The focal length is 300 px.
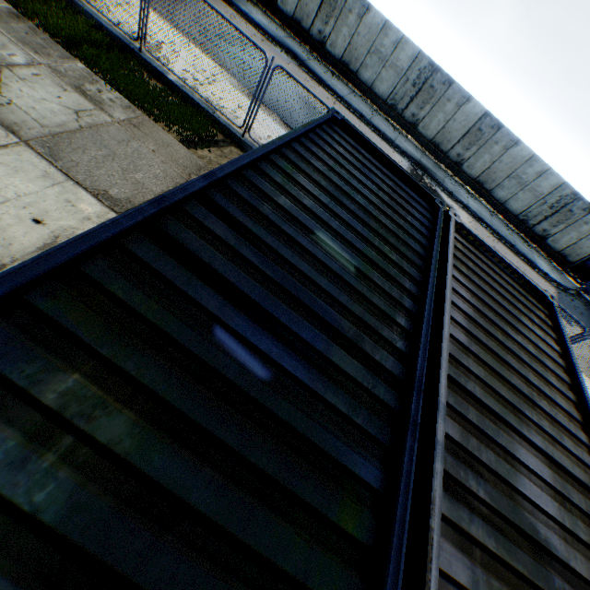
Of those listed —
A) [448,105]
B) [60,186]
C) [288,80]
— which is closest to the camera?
[60,186]

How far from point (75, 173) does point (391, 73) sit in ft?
60.9

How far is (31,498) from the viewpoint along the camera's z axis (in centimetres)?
114

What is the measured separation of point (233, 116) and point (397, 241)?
736 cm

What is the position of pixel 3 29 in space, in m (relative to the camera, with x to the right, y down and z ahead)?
(-6.37, -5.79, 6.44)

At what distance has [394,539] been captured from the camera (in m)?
1.63

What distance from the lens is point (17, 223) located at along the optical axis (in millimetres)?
4461

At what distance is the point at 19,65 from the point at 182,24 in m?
8.15

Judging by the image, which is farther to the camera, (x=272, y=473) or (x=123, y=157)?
(x=123, y=157)

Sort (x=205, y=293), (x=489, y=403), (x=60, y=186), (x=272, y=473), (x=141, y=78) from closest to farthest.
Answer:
(x=272, y=473), (x=205, y=293), (x=489, y=403), (x=60, y=186), (x=141, y=78)

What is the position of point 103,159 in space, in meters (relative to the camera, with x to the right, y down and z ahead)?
(-3.83, -2.73, 5.91)

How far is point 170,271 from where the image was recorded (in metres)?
1.96

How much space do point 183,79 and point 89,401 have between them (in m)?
10.5

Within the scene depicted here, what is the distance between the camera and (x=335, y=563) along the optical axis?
1530 millimetres

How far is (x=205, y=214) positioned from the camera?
94.3 inches

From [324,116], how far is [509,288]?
409 centimetres

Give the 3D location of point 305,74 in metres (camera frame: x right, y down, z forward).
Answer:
(0.57, -11.87, 15.86)

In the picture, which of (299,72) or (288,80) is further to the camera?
(299,72)

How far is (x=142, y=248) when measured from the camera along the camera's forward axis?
195cm

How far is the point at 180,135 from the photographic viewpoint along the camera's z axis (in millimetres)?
7730

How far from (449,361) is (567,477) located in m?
1.61

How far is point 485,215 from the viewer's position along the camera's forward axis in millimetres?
17734

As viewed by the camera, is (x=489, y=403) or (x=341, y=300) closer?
(x=341, y=300)
